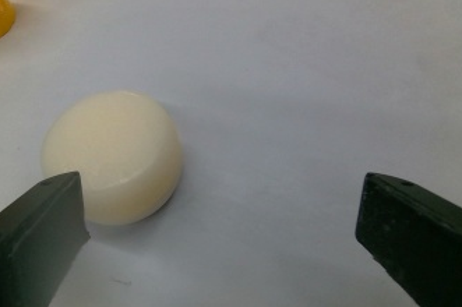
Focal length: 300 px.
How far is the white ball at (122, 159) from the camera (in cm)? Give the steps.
Actual size ≈ 6.5 cm
Edges: (73, 109), (163, 202)
Size in pixels = √((163 − 73)² + (202 − 109)²) = 129 px
Distance = focal length × actual size ÷ size in pixels = 300 × 6.5 ÷ 129 = 15.1 cm
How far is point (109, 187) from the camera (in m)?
0.129
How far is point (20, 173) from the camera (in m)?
0.183
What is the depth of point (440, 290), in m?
0.067
